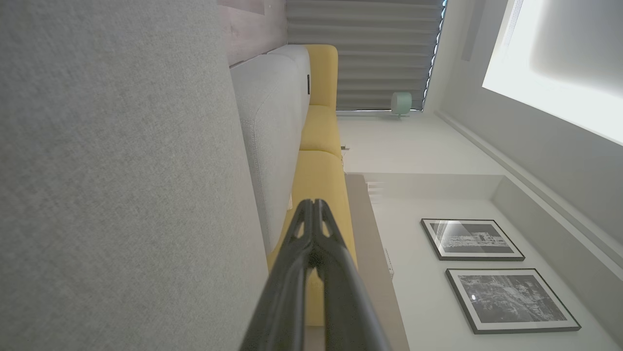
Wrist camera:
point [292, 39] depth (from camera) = 3.32 m
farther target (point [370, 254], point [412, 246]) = point [412, 246]
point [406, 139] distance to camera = 2.82 m
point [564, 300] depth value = 1.35 m
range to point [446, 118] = 3.39 m
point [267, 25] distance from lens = 2.10 m
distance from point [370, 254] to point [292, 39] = 3.21 m
